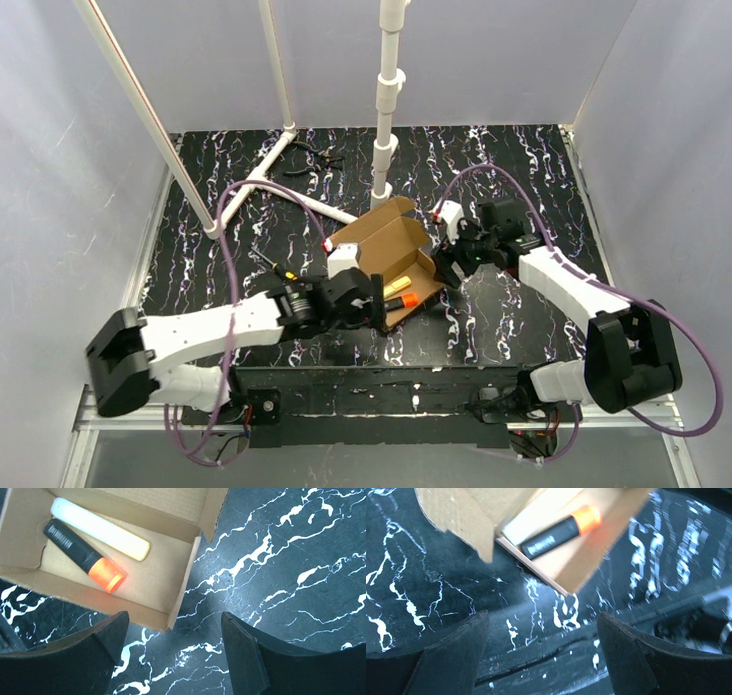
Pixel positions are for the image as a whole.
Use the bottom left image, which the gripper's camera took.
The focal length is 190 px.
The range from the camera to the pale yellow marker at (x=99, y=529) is 20.6 cm.
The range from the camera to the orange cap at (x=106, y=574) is 20.7 cm.
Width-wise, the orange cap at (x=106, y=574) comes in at 3.5 cm.
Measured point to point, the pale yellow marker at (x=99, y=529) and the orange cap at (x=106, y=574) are 5.1 cm apart.
